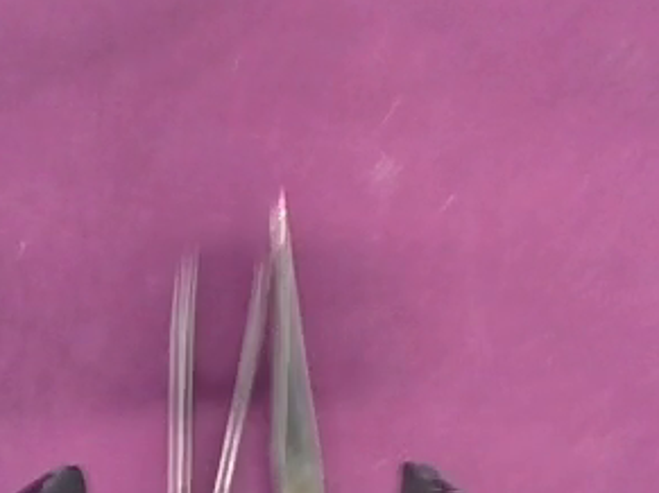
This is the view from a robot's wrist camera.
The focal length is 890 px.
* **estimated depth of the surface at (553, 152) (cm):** 19
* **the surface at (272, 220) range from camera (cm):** 18
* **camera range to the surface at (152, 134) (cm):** 18
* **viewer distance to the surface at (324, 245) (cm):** 19
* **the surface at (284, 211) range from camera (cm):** 18
